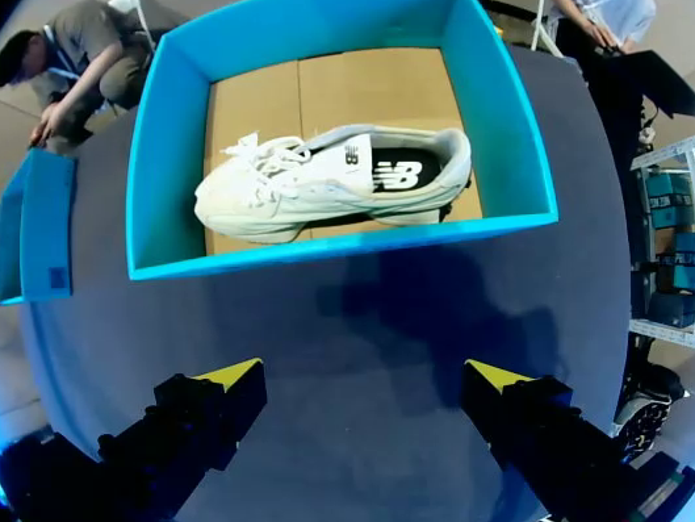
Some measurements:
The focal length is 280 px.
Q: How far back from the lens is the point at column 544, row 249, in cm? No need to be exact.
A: 30 cm or so.
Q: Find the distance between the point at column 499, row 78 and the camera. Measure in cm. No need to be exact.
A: Estimated at 20 cm.
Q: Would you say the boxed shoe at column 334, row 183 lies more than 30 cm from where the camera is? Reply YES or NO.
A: NO.
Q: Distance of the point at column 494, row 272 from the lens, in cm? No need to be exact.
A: 31 cm, roughly.
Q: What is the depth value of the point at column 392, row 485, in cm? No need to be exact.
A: Depth: 32 cm.
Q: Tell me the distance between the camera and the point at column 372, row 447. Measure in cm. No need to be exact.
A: Looks like 32 cm.
